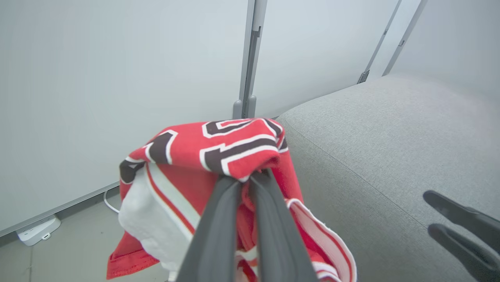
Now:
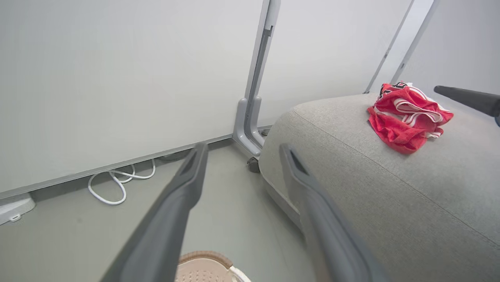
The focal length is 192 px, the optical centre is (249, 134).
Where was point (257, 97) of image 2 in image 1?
[252, 96]
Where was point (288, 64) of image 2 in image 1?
[281, 60]
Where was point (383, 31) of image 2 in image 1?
[381, 8]
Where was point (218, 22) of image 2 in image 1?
[203, 35]
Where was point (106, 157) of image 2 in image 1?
[115, 174]
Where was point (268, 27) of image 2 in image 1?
[256, 28]
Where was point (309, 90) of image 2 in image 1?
[305, 80]
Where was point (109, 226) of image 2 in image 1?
hidden
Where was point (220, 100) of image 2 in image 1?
[215, 107]
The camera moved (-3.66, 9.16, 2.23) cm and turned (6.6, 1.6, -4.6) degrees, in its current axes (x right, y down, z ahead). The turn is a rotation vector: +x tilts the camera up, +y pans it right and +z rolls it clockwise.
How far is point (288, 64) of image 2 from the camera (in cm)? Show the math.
Same point in image 1: (281, 60)
Lens distortion: small
Corrected for the turn = (281, 60) rotated by (-6.6, -1.6, 4.6) degrees = (279, 87)
Shift in y = 87 - 64 = 23 px
Pixels from centre = 87 - 134 = -47 px
Depth = (focal length × move down - pixels from centre × move ahead) / shift = (192 × 9.16 - (-47) × 2.23) / 23 = (1758.72 - (-104.81)) / 23 = 1863.53 / 23 = 81.0 cm
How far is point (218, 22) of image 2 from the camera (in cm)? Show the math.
Same point in image 1: (203, 35)
Lens distortion: small
Corrected for the turn = (203, 35) rotated by (-6.6, -1.6, 4.6) degrees = (207, 58)
Shift in y = 58 - 22 = 36 px
Pixels from centre = 58 - 134 = -76 px
Depth = (focal length × move down - pixels from centre × move ahead) / shift = (192 × 9.16 - (-76) × 2.23) / 36 = (1758.72 - (-169.48)) / 36 = 1928.2 / 36 = 53.6 cm
